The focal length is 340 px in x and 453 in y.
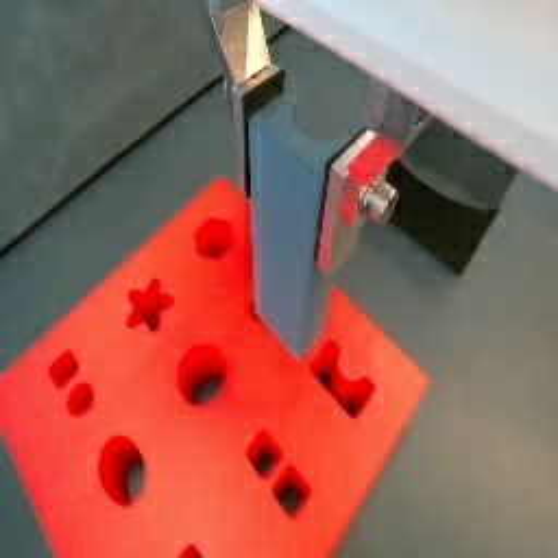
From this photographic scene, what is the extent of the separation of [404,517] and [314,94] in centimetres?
39.0

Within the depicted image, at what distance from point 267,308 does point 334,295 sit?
10.1 centimetres

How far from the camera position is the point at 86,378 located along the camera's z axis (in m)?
0.247

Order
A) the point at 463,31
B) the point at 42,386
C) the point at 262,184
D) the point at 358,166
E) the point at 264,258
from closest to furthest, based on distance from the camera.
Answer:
the point at 463,31
the point at 358,166
the point at 262,184
the point at 264,258
the point at 42,386

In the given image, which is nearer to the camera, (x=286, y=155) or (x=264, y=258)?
(x=286, y=155)

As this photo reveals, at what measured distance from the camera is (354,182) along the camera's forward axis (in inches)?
4.20

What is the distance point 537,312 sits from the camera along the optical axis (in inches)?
12.58

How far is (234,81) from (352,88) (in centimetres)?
39.9

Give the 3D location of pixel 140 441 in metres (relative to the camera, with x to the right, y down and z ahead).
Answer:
(-0.089, 0.081, 0.228)

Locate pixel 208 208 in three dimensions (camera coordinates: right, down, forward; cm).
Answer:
(-5.9, -5.1, 31.4)

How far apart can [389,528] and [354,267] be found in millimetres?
176

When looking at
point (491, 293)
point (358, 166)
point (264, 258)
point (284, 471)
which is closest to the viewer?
point (358, 166)

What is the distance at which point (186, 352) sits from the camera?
25.5 cm

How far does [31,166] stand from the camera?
364mm

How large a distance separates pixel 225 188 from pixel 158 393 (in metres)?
0.154

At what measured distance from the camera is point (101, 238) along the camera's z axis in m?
0.366

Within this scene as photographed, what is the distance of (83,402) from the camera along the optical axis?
252 millimetres

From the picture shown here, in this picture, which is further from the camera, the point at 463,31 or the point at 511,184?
the point at 511,184

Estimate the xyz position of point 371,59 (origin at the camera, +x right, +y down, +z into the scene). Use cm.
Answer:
(2.2, -3.6, 7.4)

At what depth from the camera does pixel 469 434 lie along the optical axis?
0.274 m

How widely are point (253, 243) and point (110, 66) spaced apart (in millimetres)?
347

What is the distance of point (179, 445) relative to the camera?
22.6 centimetres

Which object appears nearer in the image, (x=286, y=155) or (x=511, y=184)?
(x=286, y=155)
